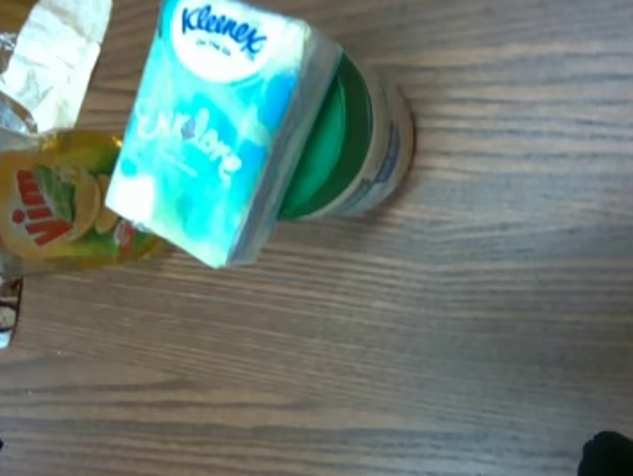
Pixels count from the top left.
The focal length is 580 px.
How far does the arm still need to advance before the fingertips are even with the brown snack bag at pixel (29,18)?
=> 10.8in
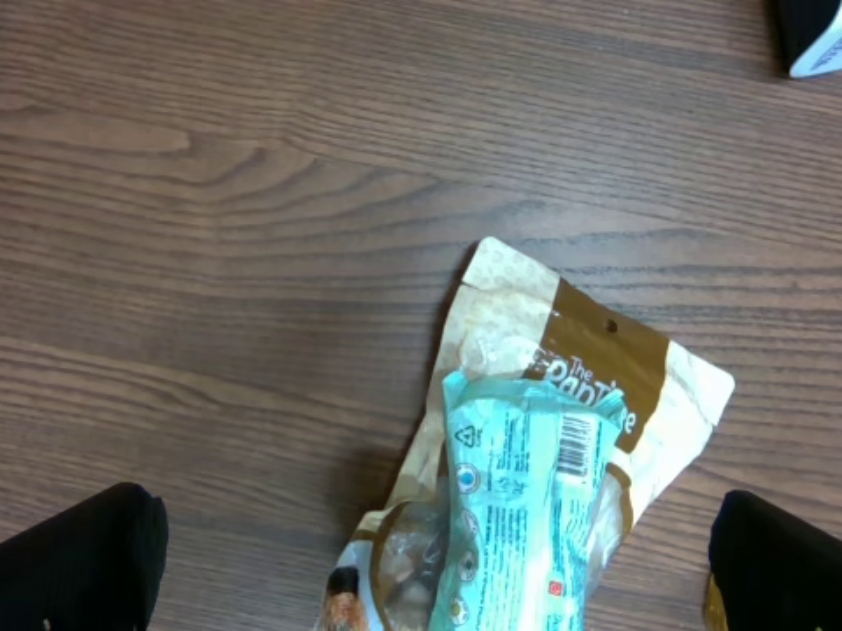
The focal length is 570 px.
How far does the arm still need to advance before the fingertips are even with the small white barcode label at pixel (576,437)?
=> 4.9in
